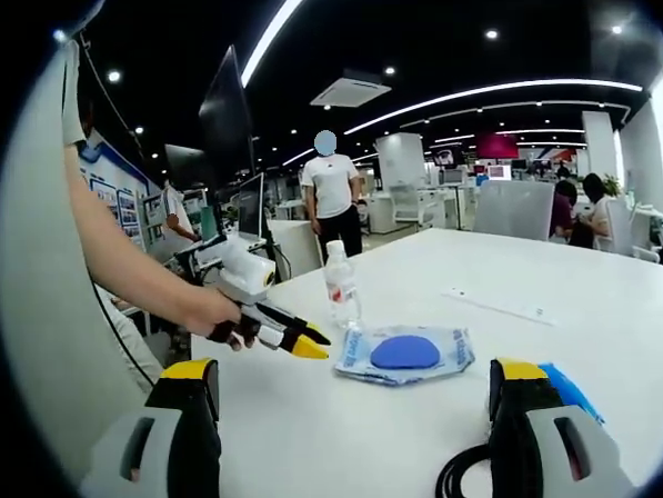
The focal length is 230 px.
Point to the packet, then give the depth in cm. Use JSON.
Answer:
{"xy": [401, 352], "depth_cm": 35.2}

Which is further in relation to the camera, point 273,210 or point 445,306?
point 273,210

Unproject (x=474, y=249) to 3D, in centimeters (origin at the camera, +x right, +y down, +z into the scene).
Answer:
(53.3, -0.2, 76.2)

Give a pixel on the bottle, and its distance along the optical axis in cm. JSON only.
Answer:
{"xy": [338, 286], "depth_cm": 44.2}

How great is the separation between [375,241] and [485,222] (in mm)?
2627

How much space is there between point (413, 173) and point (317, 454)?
522.4 centimetres

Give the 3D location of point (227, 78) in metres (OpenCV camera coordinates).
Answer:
(-0.372, -0.589, 0.595)

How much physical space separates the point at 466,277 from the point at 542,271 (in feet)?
0.828

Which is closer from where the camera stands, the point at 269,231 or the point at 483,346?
the point at 483,346

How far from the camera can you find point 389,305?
1.724ft

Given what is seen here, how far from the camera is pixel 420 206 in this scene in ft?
9.581

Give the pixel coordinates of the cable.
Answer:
(468, 487)

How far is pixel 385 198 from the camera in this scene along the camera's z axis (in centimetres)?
370.5

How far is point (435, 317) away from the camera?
0.436 metres

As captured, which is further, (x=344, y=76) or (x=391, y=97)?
(x=391, y=97)

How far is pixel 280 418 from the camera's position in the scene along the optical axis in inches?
10.37

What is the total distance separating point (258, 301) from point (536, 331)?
492mm

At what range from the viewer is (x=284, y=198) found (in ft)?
17.762

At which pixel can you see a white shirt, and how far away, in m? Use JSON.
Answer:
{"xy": [331, 198], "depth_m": 1.899}

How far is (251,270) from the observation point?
0.303 m

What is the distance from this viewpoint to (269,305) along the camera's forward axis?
1.150ft
